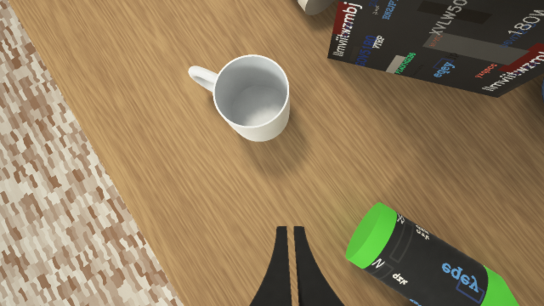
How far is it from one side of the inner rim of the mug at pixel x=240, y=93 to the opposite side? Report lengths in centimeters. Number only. 7
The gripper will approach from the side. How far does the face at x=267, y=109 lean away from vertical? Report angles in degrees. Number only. 90
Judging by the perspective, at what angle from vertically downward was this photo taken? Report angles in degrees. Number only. 11
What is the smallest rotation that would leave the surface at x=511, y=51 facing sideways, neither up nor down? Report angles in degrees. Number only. 0
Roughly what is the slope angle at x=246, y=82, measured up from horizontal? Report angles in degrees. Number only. 88
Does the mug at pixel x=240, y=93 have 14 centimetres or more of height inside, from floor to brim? Nope
